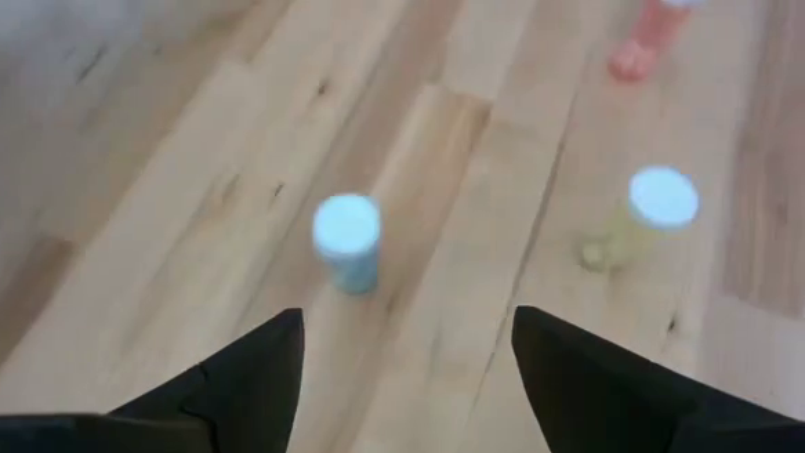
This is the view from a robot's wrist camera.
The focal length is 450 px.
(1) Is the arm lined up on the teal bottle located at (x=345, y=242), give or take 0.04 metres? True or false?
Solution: true
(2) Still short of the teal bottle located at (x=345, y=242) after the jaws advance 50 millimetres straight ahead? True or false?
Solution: true
